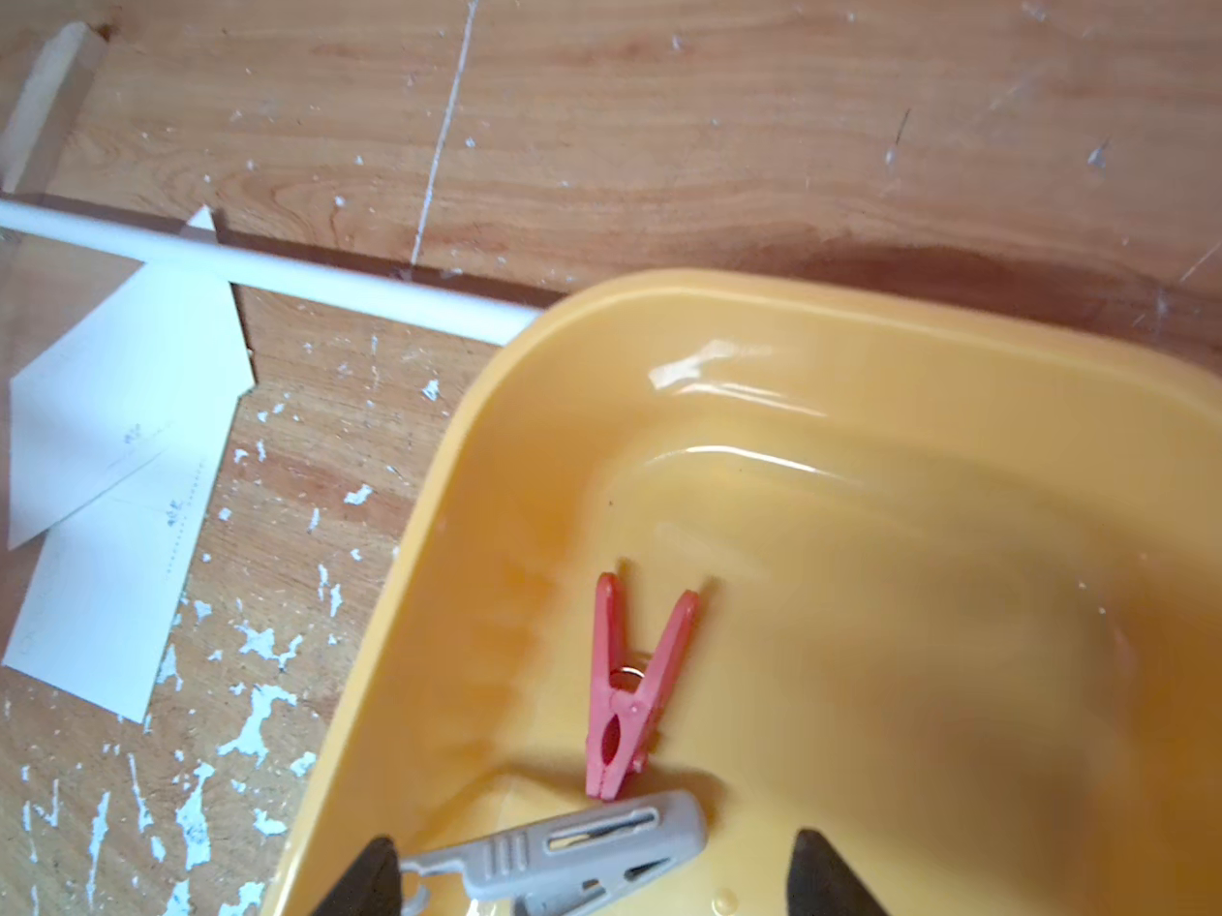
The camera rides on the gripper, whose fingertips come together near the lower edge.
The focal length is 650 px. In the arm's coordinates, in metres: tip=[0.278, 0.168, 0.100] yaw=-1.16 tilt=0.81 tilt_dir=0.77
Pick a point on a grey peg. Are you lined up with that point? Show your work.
Grey peg: at (574, 860)
Spot straight below the gripper: (712, 796)
Gap right in the image ≈ -0.027 m
Gap up in the image ≈ -0.012 m
Image right, in the arm's axes = (cos(yaw), sin(yaw)) = (cos(-1.16), sin(-1.16)) = (0.399, -0.917)
Image up, in the arm's axes = (-sin(yaw), cos(yaw)) = (0.917, 0.399)
Move = gap right × image right + gap up × image up = -0.027 × (0.399, -0.917) + (-0.012) × (0.917, 0.399) = (-0.022, 0.020) m
Target = tip + move = (0.278, 0.168) + (-0.022, 0.020) = (0.256, 0.188) m
Length of the move = √((-0.022)² + 0.020²) = 0.030 m
Lined up (within 0.02 m)? 0.030 ≥ 0.02, so no
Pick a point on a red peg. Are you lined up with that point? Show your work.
Red peg: at (629, 688)
Spot straight below the gripper: (712, 796)
Gap right in the image ≈ -0.021 m
Gap up in the image ≈ 0.024 m
Image right, in the arm's axes = (cos(yaw), sin(yaw)) = (cos(-1.16), sin(-1.16)) = (0.399, -0.917)
Image up, in the arm's axes = (-sin(yaw), cos(yaw)) = (0.917, 0.399)
Move = gap right × image right + gap up × image up = -0.021 × (0.399, -0.917) + 0.024 × (0.917, 0.399) = (0.014, 0.029) m
Target = tip + move = (0.278, 0.168) + (0.014, 0.029) = (0.292, 0.197) m
Length of the move = √(0.014² + 0.029²) = 0.032 m
Lined up (within 0.02 m)? 0.032 ≥ 0.02, so no
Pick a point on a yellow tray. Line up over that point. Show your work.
Yellow tray: at (695, 307)
Spot straight below the gripper: (712, 796)
Gap right in the image ≈ 0.013 m (as if seen from straight overhead; perspective puts the point's pixel left of the landing spot)
Gap up in the image ≈ 0.097 m
Image right, in the arm's axes = (cos(yaw), sin(yaw)) = (cos(-1.16), sin(-1.16)) = (0.399, -0.917)
Image up, in the arm's axes = (-sin(yaw), cos(yaw)) = (0.917, 0.399)
Move = gap right × image right + gap up × image up = 0.013 × (0.399, -0.917) + 0.097 × (0.917, 0.399) = (0.094, 0.027) m
Target = tip + move = (0.278, 0.168) + (0.094, 0.027) = (0.372, 0.195) m
Length of the move = √(0.094² + 0.027²) = 0.098 m
Already lined up (within 0.02 m)? 0.098 ≥ 0.02, so no
